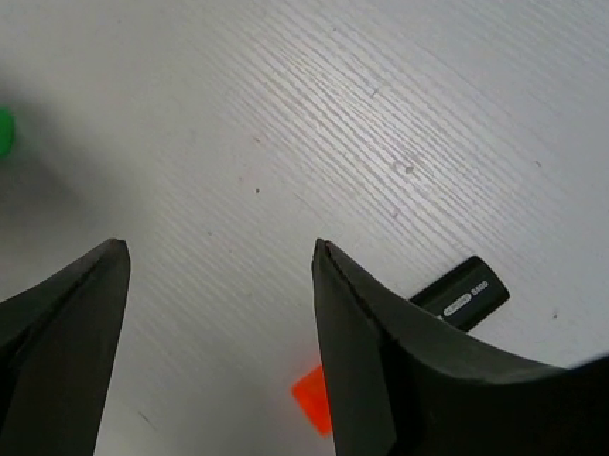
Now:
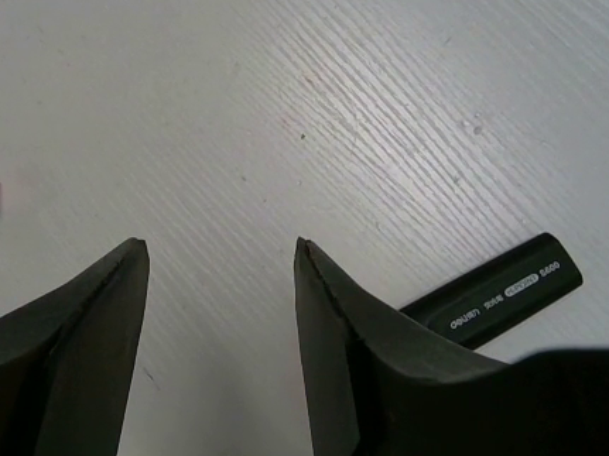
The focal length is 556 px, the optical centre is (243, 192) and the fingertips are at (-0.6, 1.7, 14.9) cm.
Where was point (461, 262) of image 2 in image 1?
[406, 288]
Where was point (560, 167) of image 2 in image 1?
[482, 195]
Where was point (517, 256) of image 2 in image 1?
[453, 278]
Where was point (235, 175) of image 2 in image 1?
[202, 231]
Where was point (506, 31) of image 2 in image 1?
[423, 80]
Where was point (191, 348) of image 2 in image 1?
[181, 390]
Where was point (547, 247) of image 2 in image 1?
[476, 269]
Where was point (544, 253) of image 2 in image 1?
[474, 274]
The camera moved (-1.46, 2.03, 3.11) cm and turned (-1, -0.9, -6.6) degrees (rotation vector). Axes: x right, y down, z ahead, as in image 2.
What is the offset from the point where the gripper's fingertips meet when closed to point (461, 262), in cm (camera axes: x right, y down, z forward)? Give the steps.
Same point in image 1: (406, 288)
Lens distortion: small
Without the rotation = (406, 288) rotated by (1, 0.9, 6.6) degrees = (403, 297)
Shift in x = 403 - 461 = -58 px
Pixels from centre = 403 - 243 = 160 px
Depth = (focal length · move right - pixels from centre · move ahead) / shift = (556 · (-1.46) - 160 · 3.11) / (-58) = (-811.76 - 497.6) / (-58) = -1309.36 / (-58) = 22.6 cm
Right of the camera = (x - centre x) · depth / focal length = (461 - 243) · 22.6 / 556 = 8.9 cm
Down from the camera = (y - centre y) · depth / focal length = (262 - 192) · 22.6 / 556 = 2.8 cm
Offset = (right, down, depth) - fingertips = (8.9, 2.8, 22.6) - (-0.6, 1.7, 14.9) = (9.5, 1.1, 7.7) cm
Is that point where the fingertips would close? no
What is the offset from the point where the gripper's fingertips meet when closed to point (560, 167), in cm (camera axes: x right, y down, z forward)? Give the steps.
Same point in image 1: (482, 195)
Lens distortion: small
Without the rotation = (482, 195) rotated by (1, 0.9, 6.6) degrees = (491, 213)
Shift in x = 491 - 560 = -69 px
Pixels from centre = 491 - 243 = 248 px
Depth = (focal length · move right - pixels from centre · move ahead) / shift = (556 · (-1.46) - 248 · 3.11) / (-69) = (-811.76 - 771.28) / (-69) = -1583.04 / (-69) = 22.9 cm
Right of the camera = (x - centre x) · depth / focal length = (560 - 243) · 22.9 / 556 = 13.1 cm
Down from the camera = (y - centre y) · depth / focal length = (167 - 192) · 22.9 / 556 = -1.0 cm
Offset = (right, down, depth) - fingertips = (13.1, -1.0, 22.9) - (-0.6, 1.7, 14.9) = (13.7, -2.7, 8.0) cm
Is that point where the fingertips would close? no
